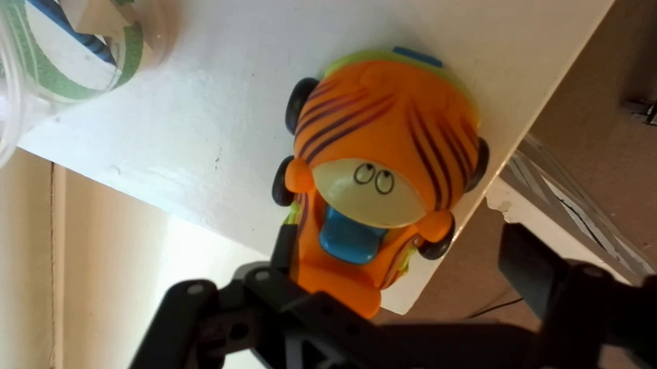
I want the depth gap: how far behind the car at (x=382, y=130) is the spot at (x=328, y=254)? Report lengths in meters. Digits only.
0.034
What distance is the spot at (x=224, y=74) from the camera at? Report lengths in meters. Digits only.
0.205
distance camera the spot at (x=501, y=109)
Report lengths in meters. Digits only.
0.183
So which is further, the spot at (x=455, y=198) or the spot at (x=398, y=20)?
spot at (x=398, y=20)
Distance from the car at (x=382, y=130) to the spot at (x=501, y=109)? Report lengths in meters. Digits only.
0.076
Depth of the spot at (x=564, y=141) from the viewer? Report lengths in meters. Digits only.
1.201
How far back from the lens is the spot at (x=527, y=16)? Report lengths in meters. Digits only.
0.165
